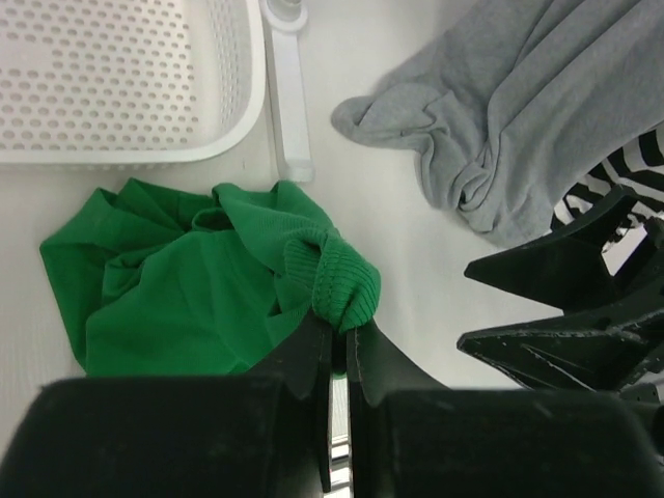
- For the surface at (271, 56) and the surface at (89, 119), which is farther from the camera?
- the surface at (271, 56)
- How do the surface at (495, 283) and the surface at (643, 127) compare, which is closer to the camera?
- the surface at (495, 283)
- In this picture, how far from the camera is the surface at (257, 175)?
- approximately 15.8 inches
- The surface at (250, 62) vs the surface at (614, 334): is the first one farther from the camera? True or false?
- true
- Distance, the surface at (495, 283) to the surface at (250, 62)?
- approximately 10.3 inches
